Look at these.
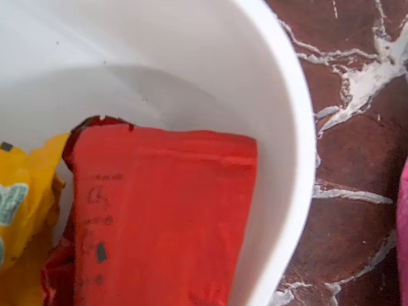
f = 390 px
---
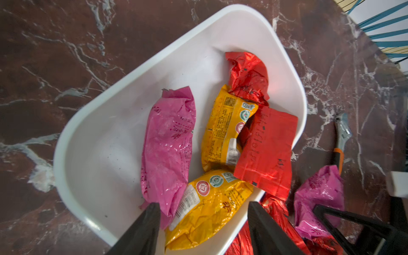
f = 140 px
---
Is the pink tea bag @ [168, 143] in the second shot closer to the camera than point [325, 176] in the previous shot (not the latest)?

yep

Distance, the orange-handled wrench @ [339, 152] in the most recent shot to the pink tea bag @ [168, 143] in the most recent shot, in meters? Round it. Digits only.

0.37

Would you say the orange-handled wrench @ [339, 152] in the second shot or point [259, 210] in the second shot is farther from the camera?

orange-handled wrench @ [339, 152] in the second shot

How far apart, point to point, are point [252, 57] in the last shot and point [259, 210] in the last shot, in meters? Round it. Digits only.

0.17

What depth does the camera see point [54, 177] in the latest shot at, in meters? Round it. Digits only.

0.14

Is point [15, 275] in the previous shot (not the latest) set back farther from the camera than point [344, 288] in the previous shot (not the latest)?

nope

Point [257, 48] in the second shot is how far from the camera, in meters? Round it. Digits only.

0.18

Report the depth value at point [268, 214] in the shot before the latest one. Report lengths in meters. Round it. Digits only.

0.11

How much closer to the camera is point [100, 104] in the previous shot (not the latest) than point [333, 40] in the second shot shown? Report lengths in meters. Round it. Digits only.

0.19

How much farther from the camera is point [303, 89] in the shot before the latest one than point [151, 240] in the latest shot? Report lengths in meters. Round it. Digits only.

0.03

